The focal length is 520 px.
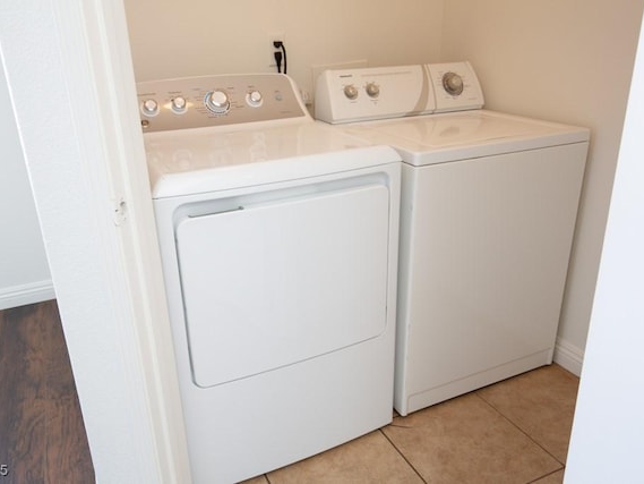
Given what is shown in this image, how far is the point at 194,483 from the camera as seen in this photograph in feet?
4.65

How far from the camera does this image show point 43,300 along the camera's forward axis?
242cm

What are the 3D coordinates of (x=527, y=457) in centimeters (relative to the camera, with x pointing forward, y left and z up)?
(158, -61, -64)

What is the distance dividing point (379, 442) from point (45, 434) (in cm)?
106

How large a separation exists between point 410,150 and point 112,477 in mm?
1082

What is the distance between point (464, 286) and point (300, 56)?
1089 mm

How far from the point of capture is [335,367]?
151cm

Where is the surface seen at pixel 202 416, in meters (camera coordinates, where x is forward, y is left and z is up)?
(1.36, 0.31, -0.46)

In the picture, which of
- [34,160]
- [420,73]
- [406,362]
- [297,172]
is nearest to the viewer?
[34,160]

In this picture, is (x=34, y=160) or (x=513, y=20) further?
(x=513, y=20)

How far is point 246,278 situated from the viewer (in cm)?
129

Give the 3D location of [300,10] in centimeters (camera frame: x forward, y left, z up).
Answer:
(199, 8, 88)

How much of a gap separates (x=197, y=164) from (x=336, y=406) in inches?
32.2

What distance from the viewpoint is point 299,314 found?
139cm

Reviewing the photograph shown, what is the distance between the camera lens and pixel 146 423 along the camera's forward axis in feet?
3.56

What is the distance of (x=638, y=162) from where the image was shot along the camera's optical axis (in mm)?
498

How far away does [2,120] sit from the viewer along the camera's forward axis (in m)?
2.12

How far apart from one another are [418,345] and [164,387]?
80 centimetres

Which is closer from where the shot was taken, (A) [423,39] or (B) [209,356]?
(B) [209,356]

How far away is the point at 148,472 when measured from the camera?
1.13 metres

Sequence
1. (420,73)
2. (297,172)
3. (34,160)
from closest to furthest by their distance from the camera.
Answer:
(34,160) < (297,172) < (420,73)

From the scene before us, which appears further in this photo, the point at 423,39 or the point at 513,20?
the point at 423,39

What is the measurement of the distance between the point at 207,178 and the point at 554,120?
1.26m
